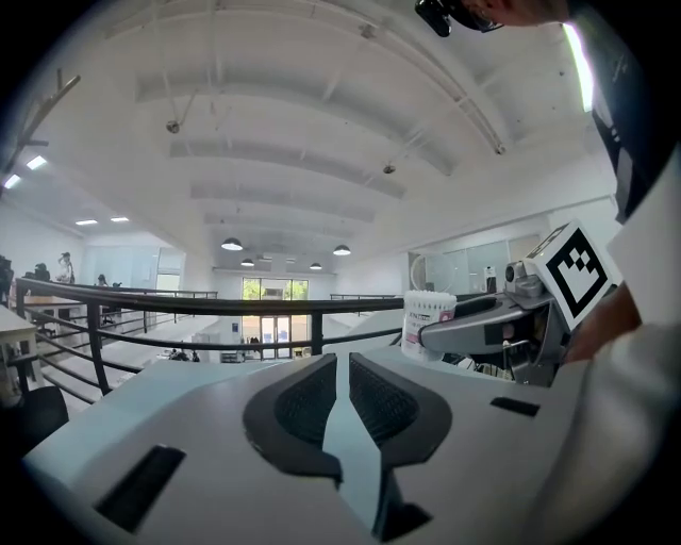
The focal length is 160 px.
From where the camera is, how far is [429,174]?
9.739 feet

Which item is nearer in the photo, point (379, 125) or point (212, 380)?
point (212, 380)

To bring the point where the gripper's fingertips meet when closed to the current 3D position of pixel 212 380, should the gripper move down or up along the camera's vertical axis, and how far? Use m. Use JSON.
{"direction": "down", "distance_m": 0.324}

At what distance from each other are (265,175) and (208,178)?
4.704 ft

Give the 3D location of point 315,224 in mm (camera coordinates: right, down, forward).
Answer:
(-786, -1569, 5084)

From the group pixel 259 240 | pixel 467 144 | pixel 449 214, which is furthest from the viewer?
pixel 259 240

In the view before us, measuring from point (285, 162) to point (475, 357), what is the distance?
373.0cm

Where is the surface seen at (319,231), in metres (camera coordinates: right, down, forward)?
(-0.671, -1.373, 5.308)

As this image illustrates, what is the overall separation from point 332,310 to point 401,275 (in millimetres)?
4004

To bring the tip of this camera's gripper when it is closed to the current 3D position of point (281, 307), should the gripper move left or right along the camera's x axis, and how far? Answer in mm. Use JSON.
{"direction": "left", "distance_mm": 303}

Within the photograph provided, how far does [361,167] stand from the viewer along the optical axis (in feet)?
10.130

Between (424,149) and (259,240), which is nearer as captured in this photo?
(424,149)

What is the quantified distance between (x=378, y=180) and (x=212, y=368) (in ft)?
13.618

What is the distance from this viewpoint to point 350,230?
5537mm

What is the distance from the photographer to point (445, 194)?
9.686 ft

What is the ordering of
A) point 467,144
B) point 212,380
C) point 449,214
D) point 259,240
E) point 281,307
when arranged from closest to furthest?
point 212,380, point 281,307, point 467,144, point 449,214, point 259,240

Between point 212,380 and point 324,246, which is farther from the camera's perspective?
point 324,246

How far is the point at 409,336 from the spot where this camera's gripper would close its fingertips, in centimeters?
8.8

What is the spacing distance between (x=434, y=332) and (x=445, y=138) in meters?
3.521

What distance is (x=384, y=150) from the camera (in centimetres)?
258.4

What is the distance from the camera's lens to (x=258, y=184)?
341.1 centimetres

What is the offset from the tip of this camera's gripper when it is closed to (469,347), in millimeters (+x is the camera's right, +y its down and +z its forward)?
(103, 11, -2)

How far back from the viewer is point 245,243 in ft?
17.852

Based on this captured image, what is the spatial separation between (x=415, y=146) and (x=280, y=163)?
2.579m

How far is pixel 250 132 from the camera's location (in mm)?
2063

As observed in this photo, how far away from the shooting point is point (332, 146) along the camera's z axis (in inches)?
100.48

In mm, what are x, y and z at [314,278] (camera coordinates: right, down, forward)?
(-1037, 255, 6552)
